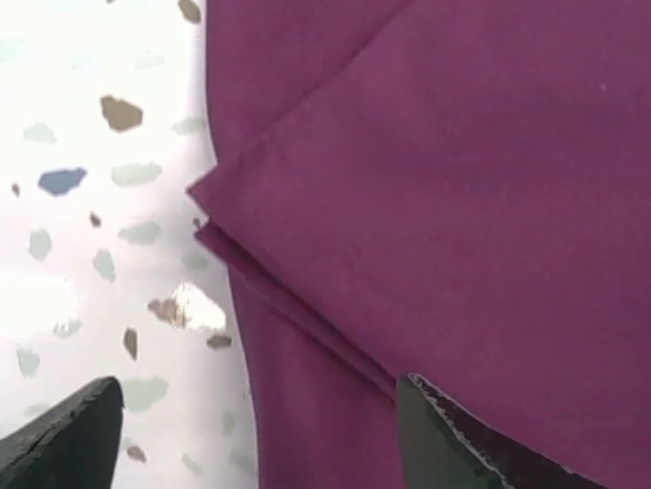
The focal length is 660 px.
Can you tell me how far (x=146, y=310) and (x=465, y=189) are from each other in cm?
14.7

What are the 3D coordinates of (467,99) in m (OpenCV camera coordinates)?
(0.066, -0.068, 0.315)

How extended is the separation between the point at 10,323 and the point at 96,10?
141 mm

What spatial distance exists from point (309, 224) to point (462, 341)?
0.078m

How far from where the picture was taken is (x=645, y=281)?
0.296m

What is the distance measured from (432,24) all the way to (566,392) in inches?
7.02

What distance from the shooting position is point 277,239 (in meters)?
0.250

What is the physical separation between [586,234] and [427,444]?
21.0 cm

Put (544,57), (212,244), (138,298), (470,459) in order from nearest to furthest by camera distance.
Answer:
(470,459)
(212,244)
(138,298)
(544,57)

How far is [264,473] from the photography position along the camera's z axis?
0.755ft

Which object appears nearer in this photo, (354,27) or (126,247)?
(126,247)

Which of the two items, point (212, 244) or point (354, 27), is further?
point (354, 27)

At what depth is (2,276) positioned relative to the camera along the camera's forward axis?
25.8 cm

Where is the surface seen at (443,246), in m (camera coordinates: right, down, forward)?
(0.049, 0.001, 0.275)

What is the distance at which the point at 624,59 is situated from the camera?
34.2cm

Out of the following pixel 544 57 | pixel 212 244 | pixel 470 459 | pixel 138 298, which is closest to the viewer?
pixel 470 459

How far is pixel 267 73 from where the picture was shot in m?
0.293

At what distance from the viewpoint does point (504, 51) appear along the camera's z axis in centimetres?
32.5

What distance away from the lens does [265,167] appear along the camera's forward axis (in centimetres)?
26.3

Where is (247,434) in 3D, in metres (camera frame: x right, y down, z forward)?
(-0.032, 0.079, 0.267)

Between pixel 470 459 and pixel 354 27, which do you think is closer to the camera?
pixel 470 459

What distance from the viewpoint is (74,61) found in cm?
28.1
